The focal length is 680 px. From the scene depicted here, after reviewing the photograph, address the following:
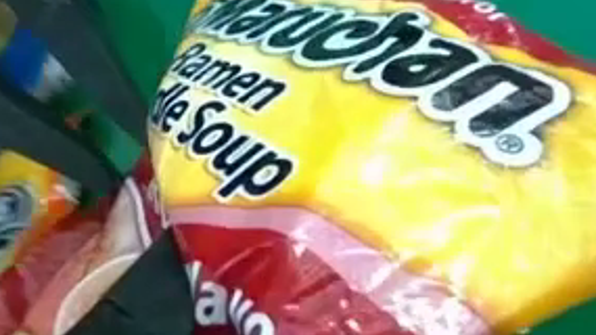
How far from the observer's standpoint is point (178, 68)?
0.115 metres

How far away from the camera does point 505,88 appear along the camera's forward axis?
0.084m

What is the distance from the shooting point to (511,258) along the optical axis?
0.236 ft

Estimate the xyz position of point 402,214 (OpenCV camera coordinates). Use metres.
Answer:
(0.011, 0.005, 0.077)

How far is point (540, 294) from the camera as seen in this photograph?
0.070 meters

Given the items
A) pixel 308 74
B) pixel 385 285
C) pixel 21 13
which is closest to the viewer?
pixel 385 285

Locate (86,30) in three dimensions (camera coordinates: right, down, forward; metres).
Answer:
(-0.049, -0.032, 0.152)

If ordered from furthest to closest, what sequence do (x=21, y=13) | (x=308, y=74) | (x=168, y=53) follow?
(x=168, y=53)
(x=21, y=13)
(x=308, y=74)

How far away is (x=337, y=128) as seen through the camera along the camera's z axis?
8.7 cm

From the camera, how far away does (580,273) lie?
0.072 metres

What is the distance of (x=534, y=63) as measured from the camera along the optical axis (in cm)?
8.8

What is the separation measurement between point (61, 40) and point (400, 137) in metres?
0.098

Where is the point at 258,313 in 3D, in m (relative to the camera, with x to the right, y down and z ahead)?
(-0.005, 0.016, 0.076)

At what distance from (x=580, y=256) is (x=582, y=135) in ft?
0.047

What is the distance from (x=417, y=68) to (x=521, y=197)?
0.077ft

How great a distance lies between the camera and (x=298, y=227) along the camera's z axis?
8.0 centimetres

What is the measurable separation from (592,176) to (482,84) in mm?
17

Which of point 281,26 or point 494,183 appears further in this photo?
point 281,26

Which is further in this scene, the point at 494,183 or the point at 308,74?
the point at 308,74

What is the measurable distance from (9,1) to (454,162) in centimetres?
11.3

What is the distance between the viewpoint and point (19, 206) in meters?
0.187

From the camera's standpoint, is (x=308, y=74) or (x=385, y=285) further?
(x=308, y=74)
